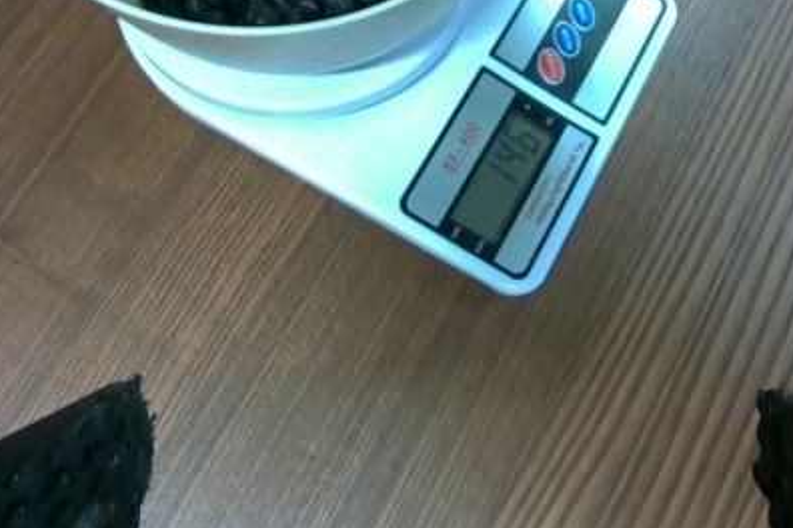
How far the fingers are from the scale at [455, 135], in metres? about 0.169 metres
